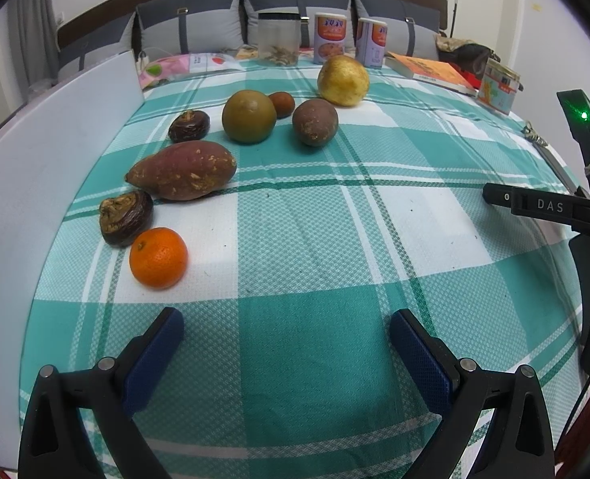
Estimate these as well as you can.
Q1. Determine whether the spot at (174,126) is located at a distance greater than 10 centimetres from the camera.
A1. Yes.

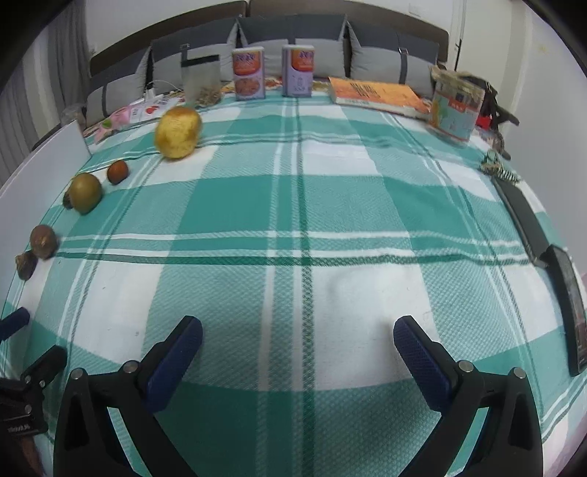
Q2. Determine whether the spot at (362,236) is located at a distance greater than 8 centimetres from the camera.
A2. Yes.

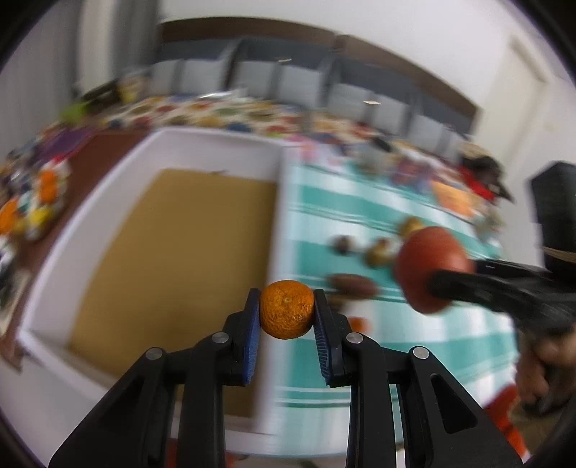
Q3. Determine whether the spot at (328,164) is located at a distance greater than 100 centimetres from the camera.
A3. No.

